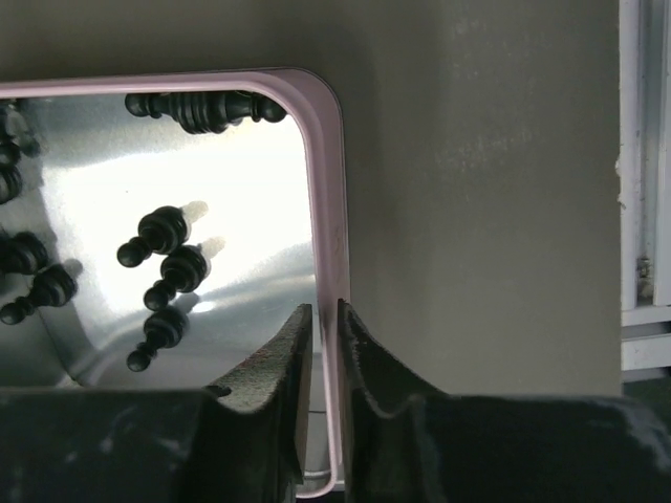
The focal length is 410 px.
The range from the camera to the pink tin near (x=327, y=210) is 0.125 m.
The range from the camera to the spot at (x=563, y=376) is 0.205 m.
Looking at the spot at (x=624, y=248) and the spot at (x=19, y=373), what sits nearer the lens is the spot at (x=624, y=248).
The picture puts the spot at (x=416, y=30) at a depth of 0.148 m.
